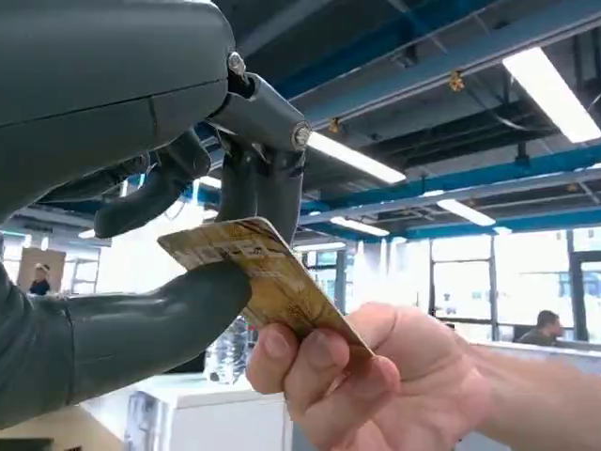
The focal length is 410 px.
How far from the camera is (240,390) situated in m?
0.530

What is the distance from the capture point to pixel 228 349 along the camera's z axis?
1.904ft

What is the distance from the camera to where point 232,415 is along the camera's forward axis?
522 millimetres

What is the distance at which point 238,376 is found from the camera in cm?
56.9

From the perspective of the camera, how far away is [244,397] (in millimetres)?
534

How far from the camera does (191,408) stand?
1.598ft
